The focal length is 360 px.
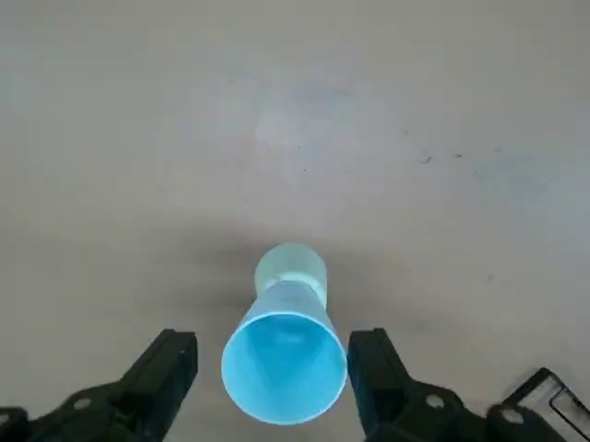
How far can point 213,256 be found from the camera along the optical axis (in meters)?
0.370

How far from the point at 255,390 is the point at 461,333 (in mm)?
261

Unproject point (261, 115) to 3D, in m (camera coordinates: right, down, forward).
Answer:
(-0.036, -0.109, 0.355)

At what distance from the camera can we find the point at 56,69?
341 millimetres

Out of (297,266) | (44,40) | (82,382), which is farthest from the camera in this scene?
(82,382)

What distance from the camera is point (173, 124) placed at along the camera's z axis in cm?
35.2

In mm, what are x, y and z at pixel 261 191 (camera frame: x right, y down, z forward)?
(-37, -34, 364)

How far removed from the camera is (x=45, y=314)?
0.369 metres

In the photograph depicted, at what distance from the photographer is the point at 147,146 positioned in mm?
353

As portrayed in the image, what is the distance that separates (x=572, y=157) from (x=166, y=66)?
1.405ft

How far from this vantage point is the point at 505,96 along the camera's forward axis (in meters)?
0.363

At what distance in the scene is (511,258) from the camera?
1.261ft

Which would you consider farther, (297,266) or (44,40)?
(44,40)

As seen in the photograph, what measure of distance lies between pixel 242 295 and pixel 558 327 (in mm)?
353

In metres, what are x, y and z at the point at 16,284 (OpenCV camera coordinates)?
(-0.290, 0.061, 0.364)

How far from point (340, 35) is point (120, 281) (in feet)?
1.098

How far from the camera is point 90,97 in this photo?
0.346m

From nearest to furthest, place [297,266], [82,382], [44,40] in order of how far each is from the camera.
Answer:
[297,266] < [44,40] < [82,382]

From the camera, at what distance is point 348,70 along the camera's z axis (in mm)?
353

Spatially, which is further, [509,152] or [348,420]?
[348,420]

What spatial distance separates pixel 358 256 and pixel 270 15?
10.08 inches

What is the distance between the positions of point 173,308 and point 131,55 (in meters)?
0.256

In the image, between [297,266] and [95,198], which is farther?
[95,198]
